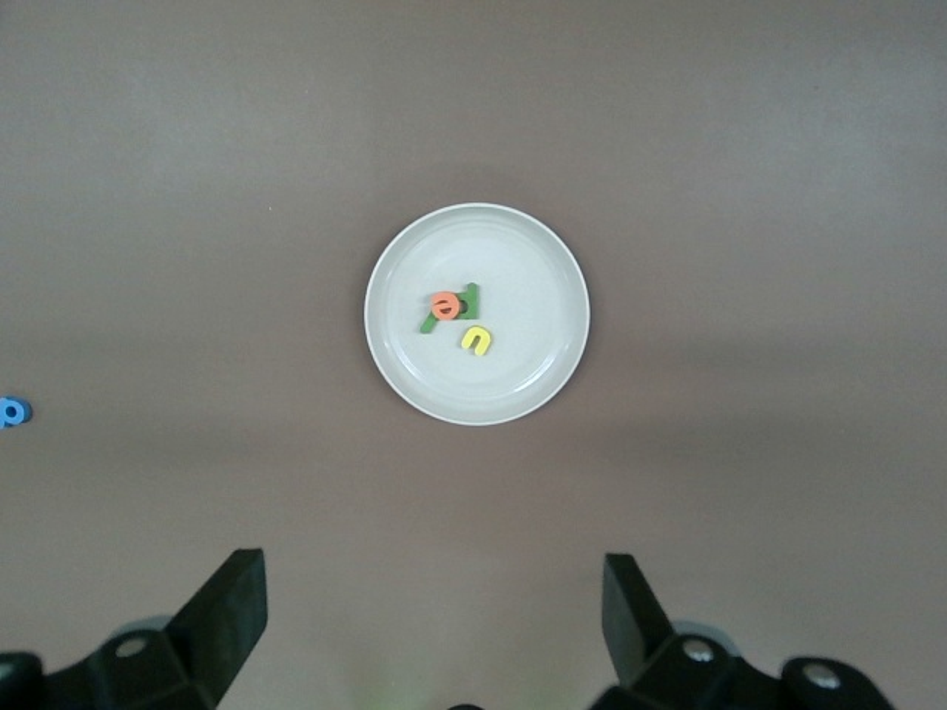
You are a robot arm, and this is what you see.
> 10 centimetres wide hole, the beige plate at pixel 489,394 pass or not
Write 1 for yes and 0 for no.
0
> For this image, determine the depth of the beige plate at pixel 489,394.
Around 53.9 centimetres.
